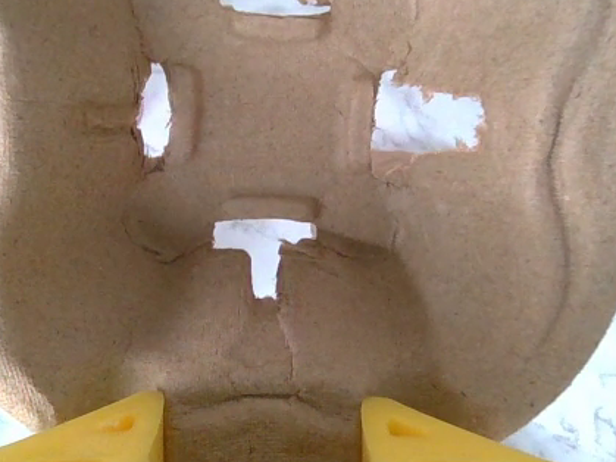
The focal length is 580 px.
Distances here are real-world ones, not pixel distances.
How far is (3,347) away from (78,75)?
4.3 centimetres

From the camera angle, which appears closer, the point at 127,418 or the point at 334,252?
the point at 127,418

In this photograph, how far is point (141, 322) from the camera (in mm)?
96

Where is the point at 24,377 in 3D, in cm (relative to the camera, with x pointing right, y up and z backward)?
(-4.2, -2.2, -8.3)

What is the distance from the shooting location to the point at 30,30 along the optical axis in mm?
78

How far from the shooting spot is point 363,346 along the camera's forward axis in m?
0.10

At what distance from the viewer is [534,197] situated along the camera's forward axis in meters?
0.09

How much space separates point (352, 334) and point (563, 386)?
3.3cm

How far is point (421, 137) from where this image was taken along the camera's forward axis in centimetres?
58.8

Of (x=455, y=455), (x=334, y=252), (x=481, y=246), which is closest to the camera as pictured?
(x=455, y=455)

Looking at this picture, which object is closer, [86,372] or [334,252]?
[86,372]

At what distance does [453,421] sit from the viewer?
0.09m

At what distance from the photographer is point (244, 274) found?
4.22 inches

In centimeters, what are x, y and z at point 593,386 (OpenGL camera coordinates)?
(22.2, -12.1, -47.7)

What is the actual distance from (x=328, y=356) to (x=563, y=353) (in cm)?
3.5

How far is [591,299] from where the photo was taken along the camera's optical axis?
0.291 feet

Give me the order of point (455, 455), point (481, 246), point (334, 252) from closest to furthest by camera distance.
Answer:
point (455, 455), point (481, 246), point (334, 252)

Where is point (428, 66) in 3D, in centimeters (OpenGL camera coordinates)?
(2.1, 2.8, -10.1)

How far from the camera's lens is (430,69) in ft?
0.33

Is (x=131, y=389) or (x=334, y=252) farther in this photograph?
(x=334, y=252)

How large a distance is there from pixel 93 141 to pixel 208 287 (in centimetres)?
3.2
